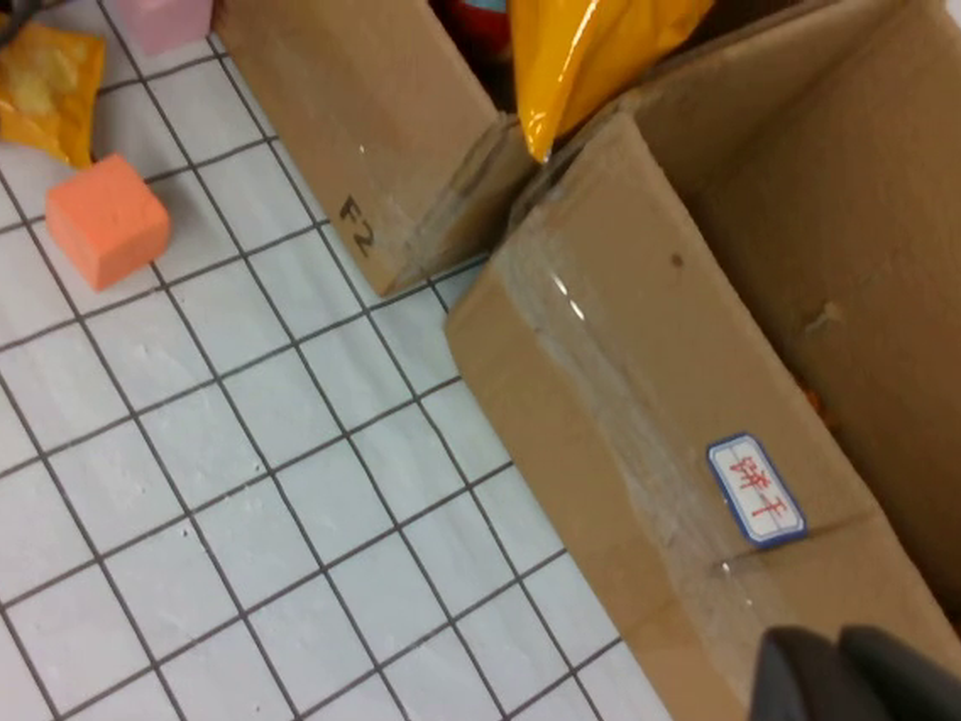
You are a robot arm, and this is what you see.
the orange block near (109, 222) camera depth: 41.4 cm.
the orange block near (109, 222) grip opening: 4.5 cm.
